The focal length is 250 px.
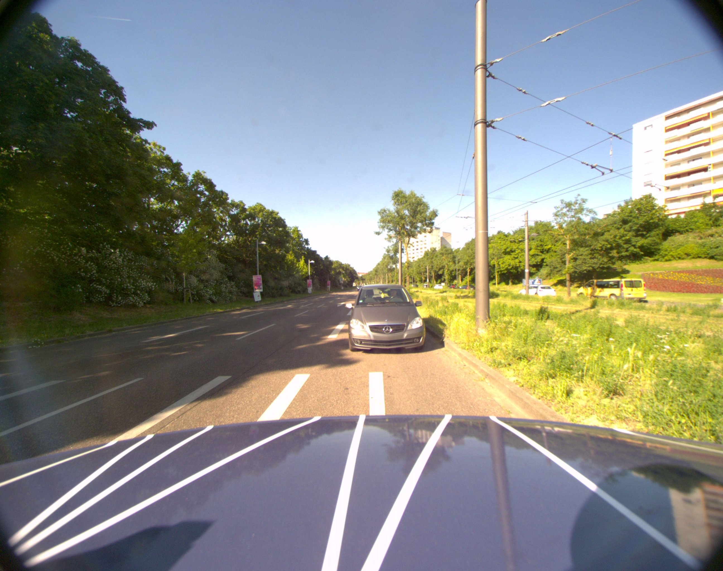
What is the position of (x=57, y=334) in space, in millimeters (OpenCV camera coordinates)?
(-11405, 1704, 9467)

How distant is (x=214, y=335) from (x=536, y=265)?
63.1 metres

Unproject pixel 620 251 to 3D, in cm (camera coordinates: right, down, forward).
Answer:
(3273, -466, 3230)

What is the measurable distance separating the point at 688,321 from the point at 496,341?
1091 cm

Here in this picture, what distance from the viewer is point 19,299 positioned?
37.3 ft

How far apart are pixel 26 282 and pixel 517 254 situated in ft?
186

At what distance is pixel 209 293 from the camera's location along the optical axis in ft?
65.9

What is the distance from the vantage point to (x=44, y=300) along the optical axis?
11.9 meters

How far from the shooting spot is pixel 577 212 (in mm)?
17988

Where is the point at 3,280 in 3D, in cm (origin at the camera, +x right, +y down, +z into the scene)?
(-1519, -31, 1073)

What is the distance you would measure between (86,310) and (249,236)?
834 inches

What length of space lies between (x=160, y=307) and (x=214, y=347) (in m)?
12.6

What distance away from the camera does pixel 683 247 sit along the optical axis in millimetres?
33199

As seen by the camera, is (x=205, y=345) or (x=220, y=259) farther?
(x=220, y=259)

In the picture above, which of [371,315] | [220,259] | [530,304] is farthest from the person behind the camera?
[220,259]

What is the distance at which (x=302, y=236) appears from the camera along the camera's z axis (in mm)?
57782

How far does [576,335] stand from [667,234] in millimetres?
50858

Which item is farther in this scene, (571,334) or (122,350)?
(122,350)

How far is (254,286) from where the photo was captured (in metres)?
24.9

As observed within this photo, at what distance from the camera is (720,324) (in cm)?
931

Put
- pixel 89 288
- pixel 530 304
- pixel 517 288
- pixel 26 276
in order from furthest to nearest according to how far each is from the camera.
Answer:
pixel 517 288 → pixel 530 304 → pixel 89 288 → pixel 26 276

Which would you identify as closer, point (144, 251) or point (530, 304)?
point (530, 304)

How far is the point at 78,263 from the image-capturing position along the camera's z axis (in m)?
13.2
